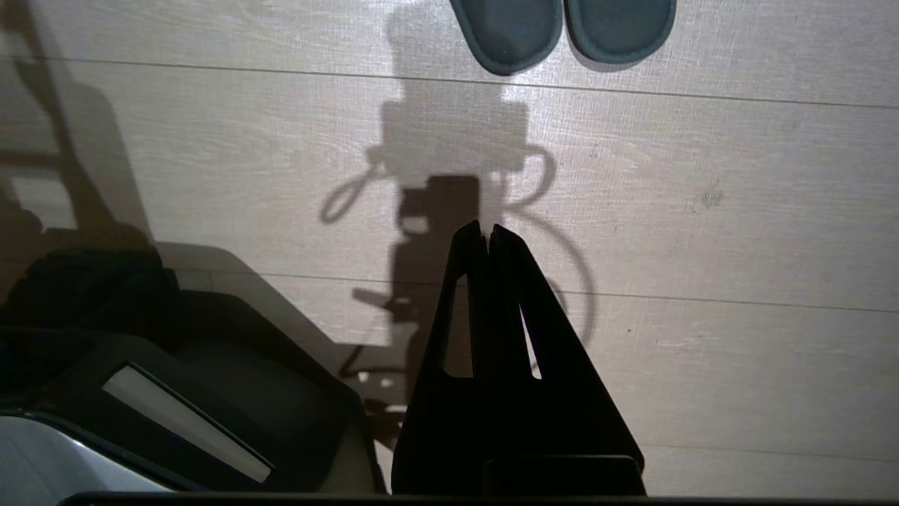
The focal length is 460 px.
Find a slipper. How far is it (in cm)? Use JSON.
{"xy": [619, 29], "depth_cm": 35.3}
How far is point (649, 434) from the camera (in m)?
0.53
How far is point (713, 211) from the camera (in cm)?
43.2
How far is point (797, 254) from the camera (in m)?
0.45
